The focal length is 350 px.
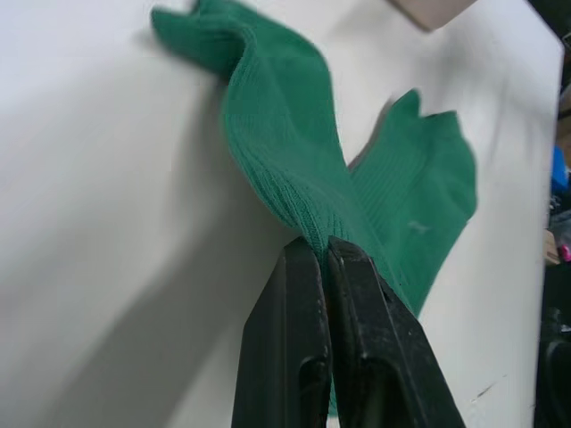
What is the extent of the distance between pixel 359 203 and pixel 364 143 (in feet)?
0.176

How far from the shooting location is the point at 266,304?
67mm

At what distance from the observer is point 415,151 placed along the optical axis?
22.1 centimetres

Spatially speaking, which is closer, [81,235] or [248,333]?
[248,333]

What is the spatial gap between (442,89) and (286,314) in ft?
0.987

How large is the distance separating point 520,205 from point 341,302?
11.57 inches

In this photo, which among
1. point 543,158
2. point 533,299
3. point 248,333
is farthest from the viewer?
point 543,158

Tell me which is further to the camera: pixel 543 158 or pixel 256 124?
pixel 543 158

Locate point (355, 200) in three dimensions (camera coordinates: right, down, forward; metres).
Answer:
(0.034, -0.006, 0.171)

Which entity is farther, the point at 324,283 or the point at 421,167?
the point at 421,167

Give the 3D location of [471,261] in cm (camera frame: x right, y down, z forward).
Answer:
(12.0, 3.1, 22.6)

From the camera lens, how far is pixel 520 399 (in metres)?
0.199

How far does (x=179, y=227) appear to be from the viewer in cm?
14.0

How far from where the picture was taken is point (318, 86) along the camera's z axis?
6.90 inches

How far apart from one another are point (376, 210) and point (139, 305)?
11.7 centimetres

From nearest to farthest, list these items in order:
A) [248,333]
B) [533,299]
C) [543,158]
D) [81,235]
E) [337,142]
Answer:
1. [248,333]
2. [81,235]
3. [337,142]
4. [533,299]
5. [543,158]

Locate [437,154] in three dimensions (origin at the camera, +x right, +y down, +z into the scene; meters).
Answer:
(0.098, -0.038, 0.227)

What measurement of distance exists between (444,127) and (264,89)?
0.155 m

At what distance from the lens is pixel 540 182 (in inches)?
12.93

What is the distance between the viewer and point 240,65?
135 mm

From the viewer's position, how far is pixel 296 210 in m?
0.092

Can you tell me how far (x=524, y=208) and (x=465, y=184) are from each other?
0.106m

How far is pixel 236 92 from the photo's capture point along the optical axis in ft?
0.440
